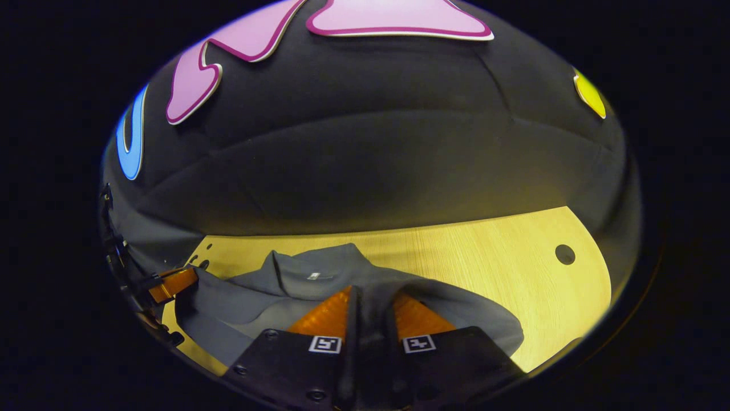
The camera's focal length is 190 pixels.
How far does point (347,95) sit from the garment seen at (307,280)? My estimate is 11.4 inches.
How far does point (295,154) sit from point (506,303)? My estimate is 13.8 inches.
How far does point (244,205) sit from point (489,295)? My estimate is 16.5 inches.
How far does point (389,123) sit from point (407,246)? My estimate is 9.1 inches.
